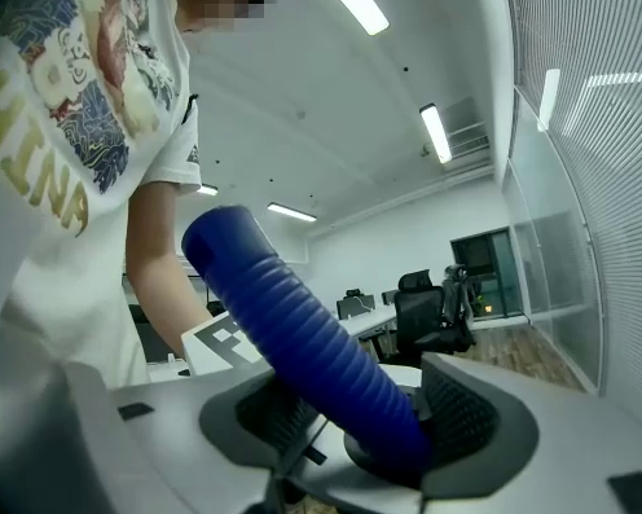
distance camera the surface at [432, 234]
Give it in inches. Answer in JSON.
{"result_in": 136.9}
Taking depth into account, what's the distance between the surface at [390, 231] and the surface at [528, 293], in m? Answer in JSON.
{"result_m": 2.965}
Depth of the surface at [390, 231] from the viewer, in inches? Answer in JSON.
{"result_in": 161.9}
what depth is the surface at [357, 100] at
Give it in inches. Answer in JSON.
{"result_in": 89.3}
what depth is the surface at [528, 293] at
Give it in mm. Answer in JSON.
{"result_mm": 1987}
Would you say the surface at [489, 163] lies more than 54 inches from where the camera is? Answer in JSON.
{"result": true}
